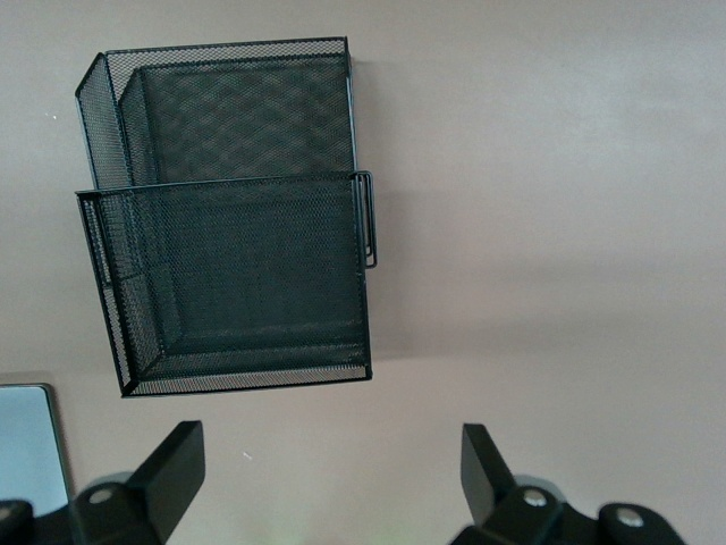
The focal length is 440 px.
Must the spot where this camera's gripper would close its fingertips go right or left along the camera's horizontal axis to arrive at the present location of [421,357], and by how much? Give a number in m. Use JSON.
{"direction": "right", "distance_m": 0.085}

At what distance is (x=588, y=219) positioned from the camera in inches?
21.58

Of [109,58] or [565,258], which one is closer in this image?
[109,58]

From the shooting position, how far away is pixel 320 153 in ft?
1.715

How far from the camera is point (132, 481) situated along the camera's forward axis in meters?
0.115

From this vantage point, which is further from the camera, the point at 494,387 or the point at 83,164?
the point at 494,387

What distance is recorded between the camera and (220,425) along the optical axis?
0.602m

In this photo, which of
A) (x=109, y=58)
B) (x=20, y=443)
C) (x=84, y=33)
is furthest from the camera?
(x=20, y=443)

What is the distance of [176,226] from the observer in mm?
531

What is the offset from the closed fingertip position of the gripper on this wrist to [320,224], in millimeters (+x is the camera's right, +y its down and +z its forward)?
(-45, -121, 372)

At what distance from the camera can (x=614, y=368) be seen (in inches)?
23.42

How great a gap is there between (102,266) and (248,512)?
1.400 ft

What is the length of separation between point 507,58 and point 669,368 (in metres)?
0.465

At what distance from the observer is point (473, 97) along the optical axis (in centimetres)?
51.2

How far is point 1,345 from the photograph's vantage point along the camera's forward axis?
22.34 inches

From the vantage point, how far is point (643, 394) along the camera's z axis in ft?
1.984

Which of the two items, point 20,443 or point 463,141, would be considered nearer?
point 463,141

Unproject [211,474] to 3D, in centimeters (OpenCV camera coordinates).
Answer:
(-21.9, 28.3, 61.9)

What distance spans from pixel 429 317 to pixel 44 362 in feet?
1.674

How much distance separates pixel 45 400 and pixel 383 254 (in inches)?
19.27

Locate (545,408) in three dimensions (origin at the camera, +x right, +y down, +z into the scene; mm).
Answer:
(249, 186, 606)

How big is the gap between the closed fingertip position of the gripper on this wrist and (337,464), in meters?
0.503

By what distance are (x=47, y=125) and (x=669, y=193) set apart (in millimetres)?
757

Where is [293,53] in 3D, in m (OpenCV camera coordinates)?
(-0.083, -0.251, 0.497)

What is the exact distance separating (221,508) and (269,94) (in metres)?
0.570

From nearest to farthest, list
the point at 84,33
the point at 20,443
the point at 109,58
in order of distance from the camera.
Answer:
the point at 109,58, the point at 84,33, the point at 20,443

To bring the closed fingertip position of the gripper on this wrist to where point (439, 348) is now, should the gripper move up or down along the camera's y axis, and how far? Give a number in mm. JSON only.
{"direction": "down", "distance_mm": 38}
